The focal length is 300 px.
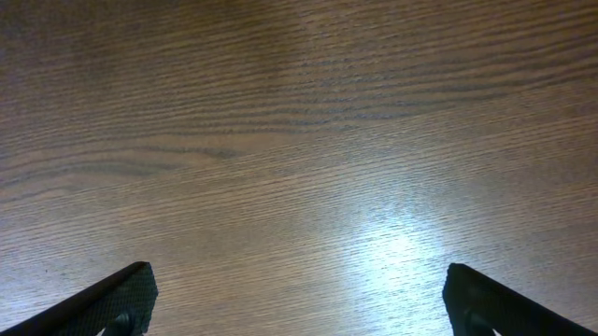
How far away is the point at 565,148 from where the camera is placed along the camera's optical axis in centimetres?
19.4

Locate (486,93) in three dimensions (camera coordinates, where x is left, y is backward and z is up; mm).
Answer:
(-114, -181, 44)

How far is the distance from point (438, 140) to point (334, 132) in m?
0.066

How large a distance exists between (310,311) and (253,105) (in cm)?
14.9

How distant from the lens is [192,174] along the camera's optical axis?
0.605 ft

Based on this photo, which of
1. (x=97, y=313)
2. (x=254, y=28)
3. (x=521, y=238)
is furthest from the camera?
(x=521, y=238)

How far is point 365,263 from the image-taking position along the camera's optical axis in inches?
8.21

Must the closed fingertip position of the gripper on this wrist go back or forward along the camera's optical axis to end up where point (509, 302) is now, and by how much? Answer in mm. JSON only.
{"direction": "back", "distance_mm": 27}

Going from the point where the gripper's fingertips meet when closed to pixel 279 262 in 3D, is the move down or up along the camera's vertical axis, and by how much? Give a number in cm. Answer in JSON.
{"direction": "down", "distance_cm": 3.0}

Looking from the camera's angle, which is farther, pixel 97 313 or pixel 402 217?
pixel 402 217

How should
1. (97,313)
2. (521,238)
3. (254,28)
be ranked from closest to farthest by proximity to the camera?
(97,313) → (254,28) → (521,238)

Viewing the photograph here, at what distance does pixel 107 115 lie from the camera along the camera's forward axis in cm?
17.2

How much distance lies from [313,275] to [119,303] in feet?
0.489

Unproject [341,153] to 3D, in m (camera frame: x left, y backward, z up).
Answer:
(-0.028, -0.186, 0.008)

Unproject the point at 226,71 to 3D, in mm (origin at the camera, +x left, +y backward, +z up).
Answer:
(39, -169, 53)

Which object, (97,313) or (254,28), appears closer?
(97,313)

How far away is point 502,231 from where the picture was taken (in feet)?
0.681

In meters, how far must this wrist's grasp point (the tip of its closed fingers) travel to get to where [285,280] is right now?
0.122

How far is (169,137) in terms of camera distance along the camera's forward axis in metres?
0.178

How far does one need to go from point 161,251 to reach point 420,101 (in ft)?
0.619

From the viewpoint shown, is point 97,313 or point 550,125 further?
point 550,125

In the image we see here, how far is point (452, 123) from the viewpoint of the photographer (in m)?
0.185

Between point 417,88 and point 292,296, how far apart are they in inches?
6.29

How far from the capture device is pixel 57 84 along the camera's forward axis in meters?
0.166

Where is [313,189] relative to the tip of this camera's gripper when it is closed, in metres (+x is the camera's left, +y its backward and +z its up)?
(-0.011, -0.097, 0.020)

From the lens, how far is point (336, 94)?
176 millimetres

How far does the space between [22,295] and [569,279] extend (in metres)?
0.384
